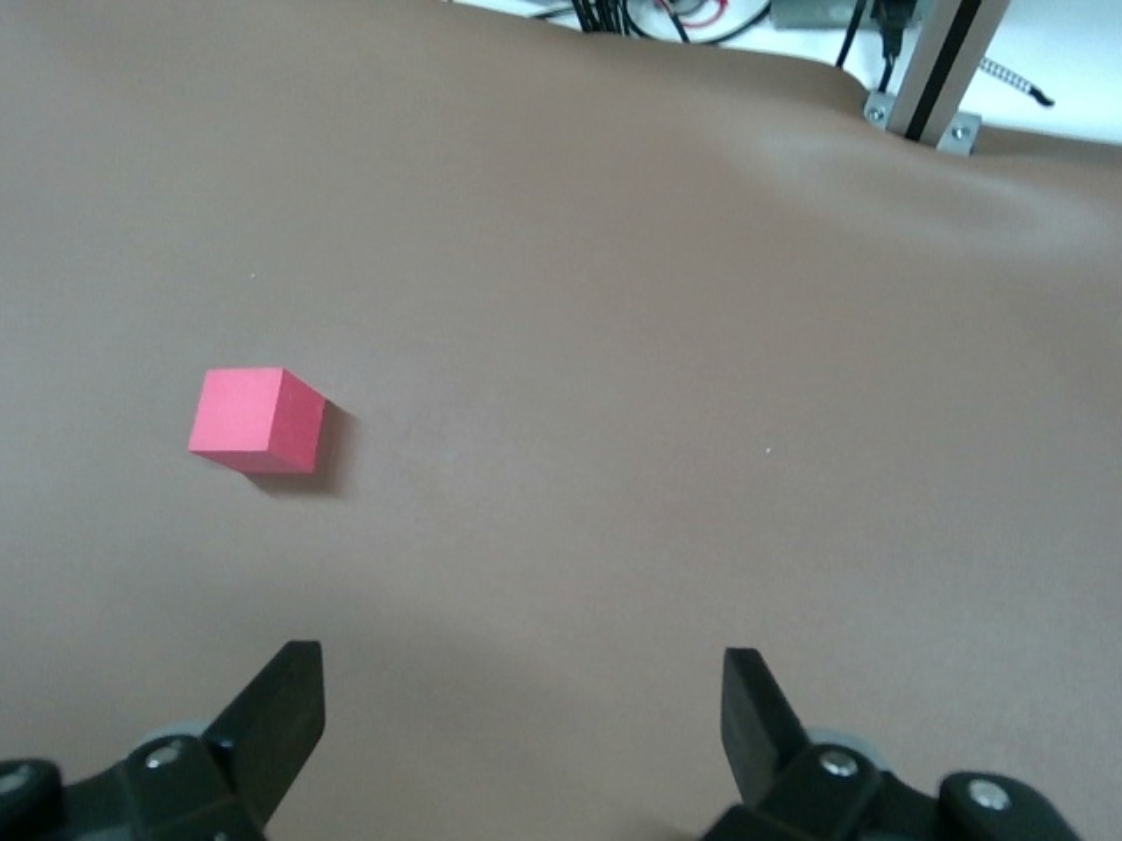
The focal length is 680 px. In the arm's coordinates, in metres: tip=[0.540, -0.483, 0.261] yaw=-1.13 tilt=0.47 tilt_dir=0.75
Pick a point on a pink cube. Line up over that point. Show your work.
Pink cube: at (258, 419)
Going straight down, the gripper lands at: (621, 681)
Gap right in the image ≈ -0.226 m
Gap up in the image ≈ 0.166 m
Image right, in the arm's axes = (cos(yaw), sin(yaw)) = (cos(-1.13), sin(-1.13)) = (0.427, -0.904)
Image up, in the arm's axes = (-sin(yaw), cos(yaw)) = (0.904, 0.427)
Move = gap right × image right + gap up × image up = -0.226 × (0.427, -0.904) + 0.166 × (0.904, 0.427) = (0.054, 0.275) m
Goal = tip + move = (0.540, -0.483) + (0.054, 0.275) = (0.594, -0.208) m
Length of the move = √(0.054² + 0.275²) = 0.280 m
Lined up before moving (within 0.02 m)? 0.280 ≥ 0.02, so no
